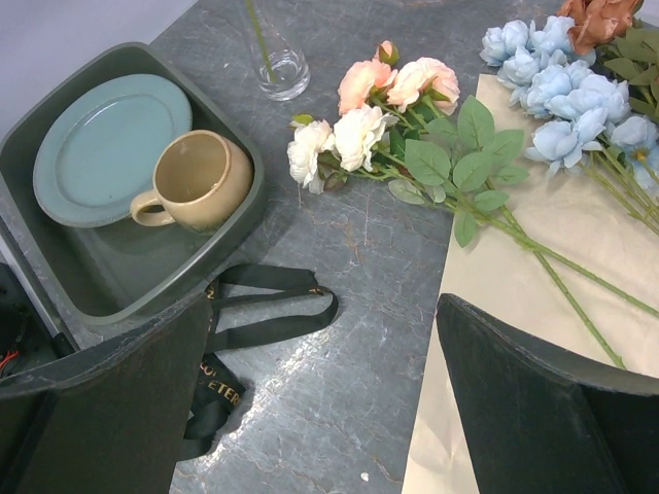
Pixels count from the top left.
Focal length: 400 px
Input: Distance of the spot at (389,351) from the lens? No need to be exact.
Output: 382 mm
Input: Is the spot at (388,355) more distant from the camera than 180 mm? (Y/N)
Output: Y
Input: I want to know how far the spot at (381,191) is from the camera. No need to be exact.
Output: 442 mm
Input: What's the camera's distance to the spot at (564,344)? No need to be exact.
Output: 348 mm
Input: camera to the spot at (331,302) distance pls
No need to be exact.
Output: 408 mm
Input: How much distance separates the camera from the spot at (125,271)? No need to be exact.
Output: 480 mm
